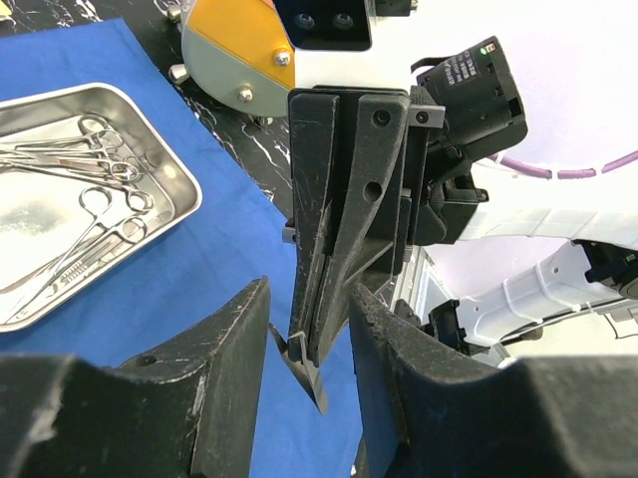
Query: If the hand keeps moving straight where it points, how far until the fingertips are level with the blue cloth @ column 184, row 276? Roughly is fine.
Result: ~6 inches
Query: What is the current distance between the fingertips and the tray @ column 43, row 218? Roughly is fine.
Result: ~12 inches
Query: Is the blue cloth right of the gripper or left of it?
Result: left
